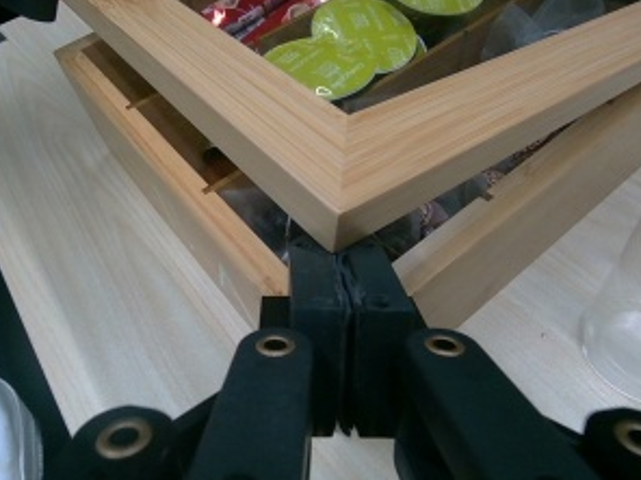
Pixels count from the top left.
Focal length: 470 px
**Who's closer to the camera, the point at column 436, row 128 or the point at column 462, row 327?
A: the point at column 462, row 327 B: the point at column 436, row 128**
B

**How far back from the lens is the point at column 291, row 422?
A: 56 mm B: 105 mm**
A

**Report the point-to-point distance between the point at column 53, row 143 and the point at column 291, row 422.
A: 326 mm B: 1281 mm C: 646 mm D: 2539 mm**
A

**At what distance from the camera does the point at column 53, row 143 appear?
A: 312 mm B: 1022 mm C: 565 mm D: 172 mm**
A

